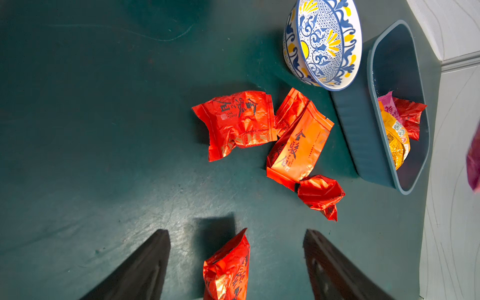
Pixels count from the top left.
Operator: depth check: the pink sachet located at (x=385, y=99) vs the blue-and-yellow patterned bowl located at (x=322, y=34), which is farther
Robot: The pink sachet.
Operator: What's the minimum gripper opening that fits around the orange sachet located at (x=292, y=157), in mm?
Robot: Roughly 55 millimeters.
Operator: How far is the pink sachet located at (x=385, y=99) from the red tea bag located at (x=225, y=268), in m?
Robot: Roughly 0.350 meters.
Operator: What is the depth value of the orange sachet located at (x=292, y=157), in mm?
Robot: Roughly 203 millimeters.
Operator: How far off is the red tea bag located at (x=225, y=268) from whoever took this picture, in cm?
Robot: Roughly 15.4 centimeters.
